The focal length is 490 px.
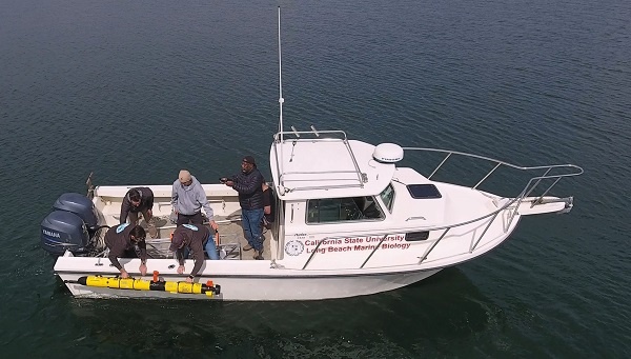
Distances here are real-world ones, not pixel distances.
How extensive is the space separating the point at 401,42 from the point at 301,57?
5438 mm

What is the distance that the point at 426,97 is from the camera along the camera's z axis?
61.6ft

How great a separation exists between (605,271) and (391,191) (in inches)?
211

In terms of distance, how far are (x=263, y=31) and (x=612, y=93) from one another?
56.1 feet

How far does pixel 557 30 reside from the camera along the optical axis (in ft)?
84.1

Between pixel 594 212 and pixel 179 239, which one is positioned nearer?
pixel 179 239

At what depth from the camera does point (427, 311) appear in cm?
919

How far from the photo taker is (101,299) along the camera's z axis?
8930 millimetres

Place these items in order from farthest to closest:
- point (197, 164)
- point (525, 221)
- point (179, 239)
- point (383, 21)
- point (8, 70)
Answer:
point (383, 21) > point (8, 70) > point (197, 164) > point (525, 221) > point (179, 239)

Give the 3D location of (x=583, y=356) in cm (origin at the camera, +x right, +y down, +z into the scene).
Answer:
(453, 299, 834)

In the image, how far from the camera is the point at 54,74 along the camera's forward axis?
21047 mm

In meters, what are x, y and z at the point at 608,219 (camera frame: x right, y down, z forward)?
(7.04, 0.96, 11.84)

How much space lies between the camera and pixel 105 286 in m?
8.15

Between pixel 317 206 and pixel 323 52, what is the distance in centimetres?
1691

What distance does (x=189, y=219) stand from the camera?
870cm

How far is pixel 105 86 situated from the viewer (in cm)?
1991

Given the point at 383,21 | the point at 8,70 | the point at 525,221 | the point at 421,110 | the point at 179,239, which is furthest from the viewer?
the point at 383,21

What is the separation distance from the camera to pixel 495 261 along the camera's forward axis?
1048cm

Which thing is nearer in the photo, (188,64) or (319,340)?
(319,340)

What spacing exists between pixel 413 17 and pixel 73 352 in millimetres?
25957

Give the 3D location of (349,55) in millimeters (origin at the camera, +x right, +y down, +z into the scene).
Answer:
(1617, -5870, 23297)

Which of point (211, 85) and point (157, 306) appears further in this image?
point (211, 85)

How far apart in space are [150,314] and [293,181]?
3617mm
